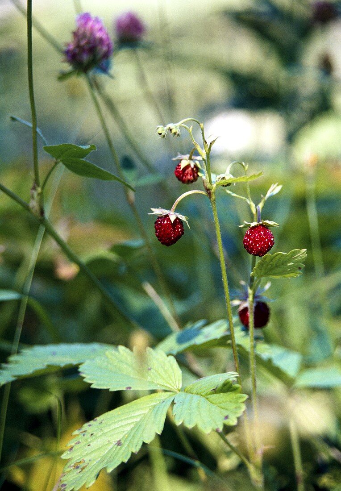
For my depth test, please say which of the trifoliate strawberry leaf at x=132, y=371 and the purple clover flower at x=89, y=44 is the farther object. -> The purple clover flower is deeper.
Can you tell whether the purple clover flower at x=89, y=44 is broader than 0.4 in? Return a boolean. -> true
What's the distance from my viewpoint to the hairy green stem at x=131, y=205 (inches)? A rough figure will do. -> Its depth is about 14 in.
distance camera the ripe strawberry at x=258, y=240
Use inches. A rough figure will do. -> It's 10 in away.
